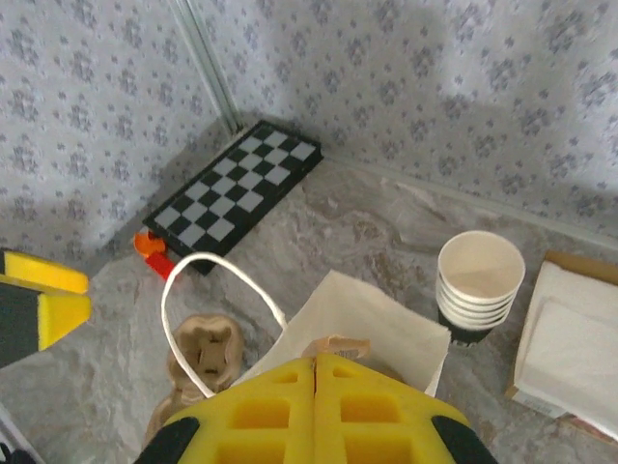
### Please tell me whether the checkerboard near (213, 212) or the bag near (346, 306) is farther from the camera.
checkerboard

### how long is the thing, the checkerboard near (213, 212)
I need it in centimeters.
35.4

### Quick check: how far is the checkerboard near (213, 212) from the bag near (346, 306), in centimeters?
46.1

